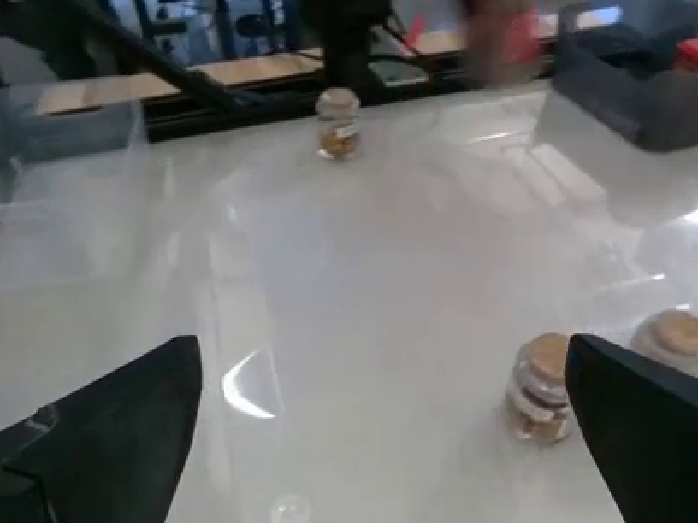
Prompt: how much deeper in the frame is the surface at x=560, y=62 than the surface at x=442, y=313
Response: 9.2 in.

Prompt: how much deeper in the frame is the surface at x=493, y=199 than the surface at x=84, y=344
Response: 4.2 in.

Prompt: how much deeper in the frame is the surface at x=425, y=81 than the surface at x=442, y=305
Response: 9.5 in.

Prompt: How far is the surface at x=442, y=305 located from the surface at x=442, y=313?
Response: 0.3 in.

Prompt: Along the viewing direction, how far away is the surface at x=245, y=298?
Response: 16.4 in.

Prompt: Measure how far the surface at x=560, y=62 and the surface at x=493, y=199 are from each other.
Response: 9.6 in.

